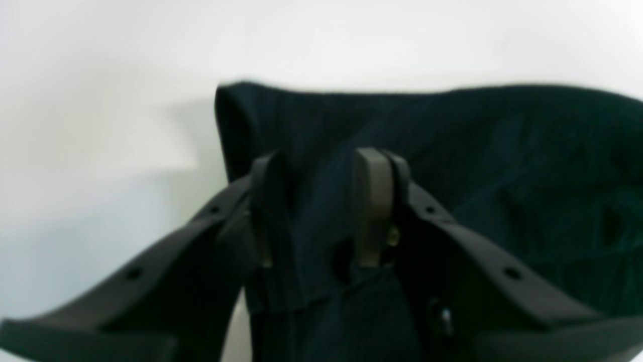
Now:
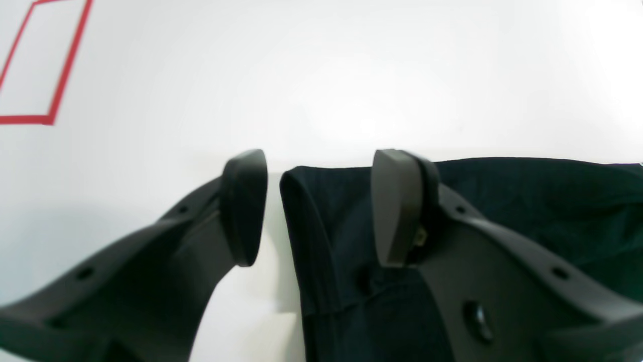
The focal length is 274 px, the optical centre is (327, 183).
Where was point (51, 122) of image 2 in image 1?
out of view
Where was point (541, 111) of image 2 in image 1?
[623, 25]
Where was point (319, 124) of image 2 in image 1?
[290, 28]
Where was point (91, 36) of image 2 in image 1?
out of view
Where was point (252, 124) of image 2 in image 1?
[187, 24]
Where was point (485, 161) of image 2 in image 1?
[538, 93]
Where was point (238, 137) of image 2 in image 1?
[164, 43]
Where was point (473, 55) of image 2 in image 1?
out of view
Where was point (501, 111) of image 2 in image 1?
[566, 21]
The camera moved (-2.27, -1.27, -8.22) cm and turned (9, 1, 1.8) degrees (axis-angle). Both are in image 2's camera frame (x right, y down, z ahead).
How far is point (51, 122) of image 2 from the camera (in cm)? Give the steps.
Match in image 1: out of view, so can't triangulate
Depth ≈ 25.0 cm
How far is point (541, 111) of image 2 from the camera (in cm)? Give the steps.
Match in image 1: (623, 25)
Lens distortion: too large to triangulate
Depth ≈ 30.2 cm
